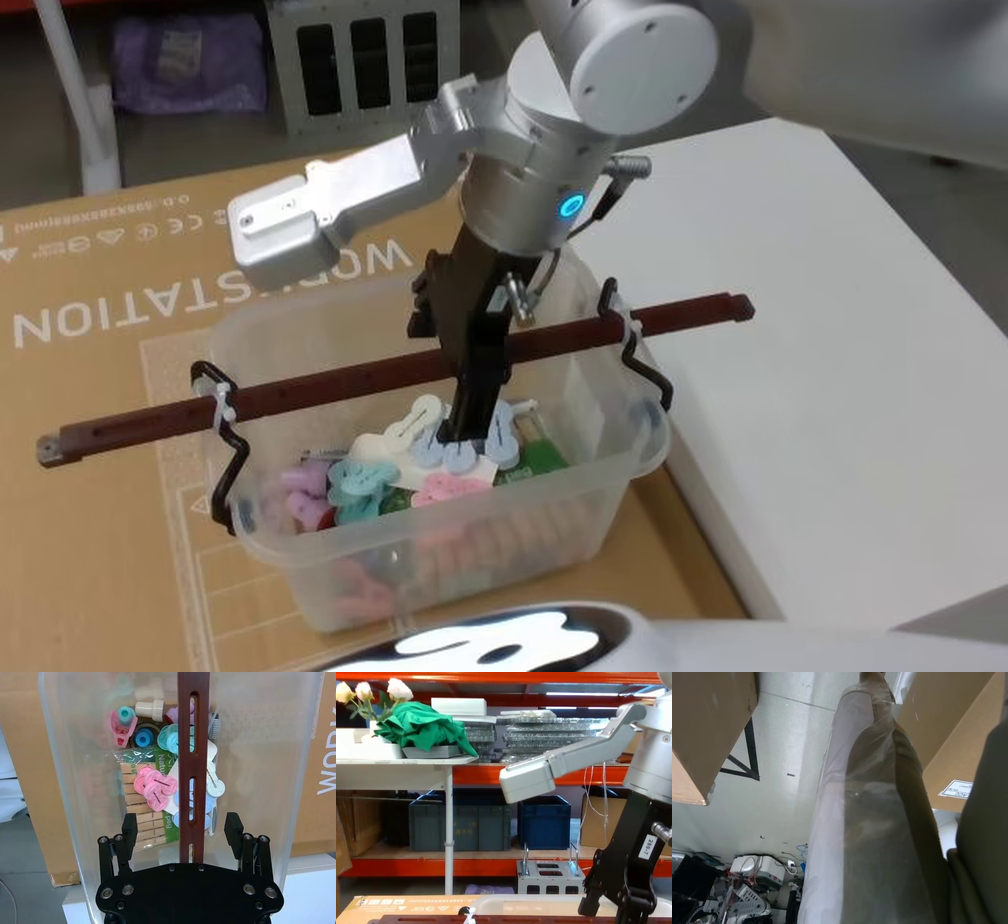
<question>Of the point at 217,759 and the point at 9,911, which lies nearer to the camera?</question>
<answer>point at 217,759</answer>
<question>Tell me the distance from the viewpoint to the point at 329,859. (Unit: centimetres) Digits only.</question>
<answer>39</answer>
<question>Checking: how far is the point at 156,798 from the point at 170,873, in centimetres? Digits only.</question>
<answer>16</answer>
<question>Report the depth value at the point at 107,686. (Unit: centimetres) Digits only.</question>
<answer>27</answer>
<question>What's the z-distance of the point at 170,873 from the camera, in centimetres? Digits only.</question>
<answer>12</answer>
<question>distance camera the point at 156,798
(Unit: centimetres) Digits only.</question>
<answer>27</answer>
